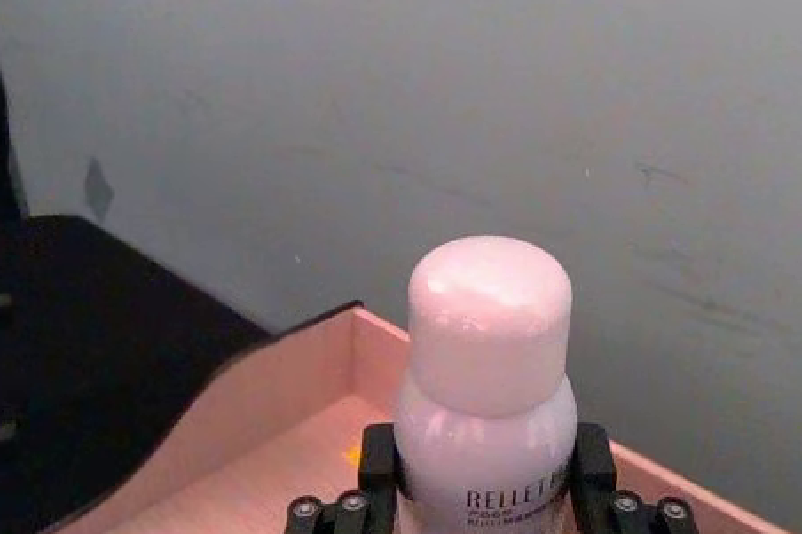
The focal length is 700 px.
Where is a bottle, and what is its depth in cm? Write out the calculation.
Position in the image: (485, 421)
Edge pixels: (394, 420), (575, 413)
Span in the image = √((575 − 394)² + (420 − 413)²) = 181 px
Physical span ≈ 3.8 cm
Distance from the camera = focal length × physical span ÷ span in the image = 700 × 3.8 ÷ 181 = 14.7 cm
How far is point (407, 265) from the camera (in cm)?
47.1
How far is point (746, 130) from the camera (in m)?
0.305
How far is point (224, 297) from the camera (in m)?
0.645
